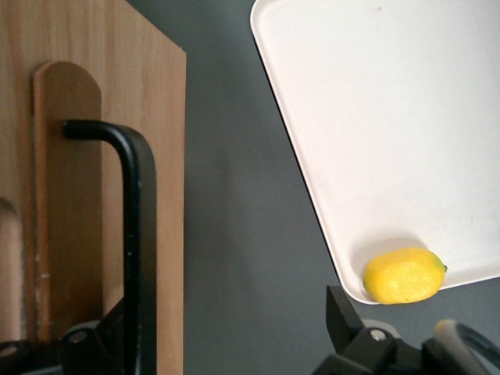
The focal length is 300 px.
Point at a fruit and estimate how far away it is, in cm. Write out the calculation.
Position in the image: (407, 275)
Endpoints: (363, 284), (446, 267)
Size in the image = √((446 - 363)² + (284 - 267)²) = 85 px
Real size ≈ 8.4 cm
Distance from the camera = focal length · real size / size in the image = 300 · 8.4 / 85 = 29.6 cm
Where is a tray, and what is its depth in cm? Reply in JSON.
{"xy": [386, 86], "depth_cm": 33.1}
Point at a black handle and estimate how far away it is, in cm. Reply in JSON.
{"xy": [133, 148], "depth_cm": 10.1}
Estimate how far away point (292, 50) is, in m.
0.35
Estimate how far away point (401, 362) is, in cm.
9.0
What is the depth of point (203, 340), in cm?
41.7
